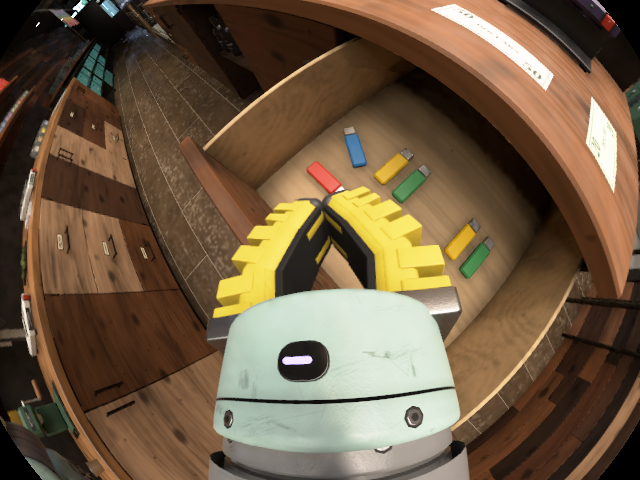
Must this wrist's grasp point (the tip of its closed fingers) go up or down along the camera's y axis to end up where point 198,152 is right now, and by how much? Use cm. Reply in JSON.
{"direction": "up", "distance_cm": 8.5}

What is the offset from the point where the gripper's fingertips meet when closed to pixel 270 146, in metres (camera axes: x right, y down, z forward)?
(-0.077, -0.131, 0.182)

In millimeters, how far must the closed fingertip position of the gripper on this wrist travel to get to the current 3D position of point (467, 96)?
188

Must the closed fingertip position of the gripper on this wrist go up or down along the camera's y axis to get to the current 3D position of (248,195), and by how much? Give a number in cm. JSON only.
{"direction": "up", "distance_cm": 5.0}

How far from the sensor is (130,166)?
4.598ft

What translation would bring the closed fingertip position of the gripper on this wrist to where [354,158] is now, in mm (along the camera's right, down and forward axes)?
(51, -124, 216)

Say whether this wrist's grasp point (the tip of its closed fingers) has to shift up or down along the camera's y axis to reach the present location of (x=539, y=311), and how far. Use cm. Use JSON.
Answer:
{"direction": "down", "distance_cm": 9.1}

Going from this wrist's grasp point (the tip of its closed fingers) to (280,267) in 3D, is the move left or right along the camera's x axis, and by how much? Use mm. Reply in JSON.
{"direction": "left", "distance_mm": 19}

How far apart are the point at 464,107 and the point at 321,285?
1.451 ft

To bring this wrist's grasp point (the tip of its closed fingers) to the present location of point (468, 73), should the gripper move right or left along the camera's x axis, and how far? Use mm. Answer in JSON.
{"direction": "right", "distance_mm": 125}

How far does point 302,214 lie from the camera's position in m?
0.104

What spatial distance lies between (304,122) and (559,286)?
1.385 ft

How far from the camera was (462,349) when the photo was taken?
245mm

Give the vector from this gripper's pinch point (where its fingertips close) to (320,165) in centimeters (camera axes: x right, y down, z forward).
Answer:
(-0.3, -11.3, 22.4)

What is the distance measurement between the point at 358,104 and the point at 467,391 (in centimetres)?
47.2

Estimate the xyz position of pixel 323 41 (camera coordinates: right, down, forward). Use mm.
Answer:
(5, -295, 235)

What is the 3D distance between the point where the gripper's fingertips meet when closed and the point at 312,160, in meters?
0.272

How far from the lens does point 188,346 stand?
2.639 ft

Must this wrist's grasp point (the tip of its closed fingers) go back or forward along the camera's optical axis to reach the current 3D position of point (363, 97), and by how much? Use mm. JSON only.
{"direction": "forward", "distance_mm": 226}

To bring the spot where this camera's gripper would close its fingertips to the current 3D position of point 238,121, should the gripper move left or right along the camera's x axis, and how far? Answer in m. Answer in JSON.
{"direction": "left", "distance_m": 0.099}
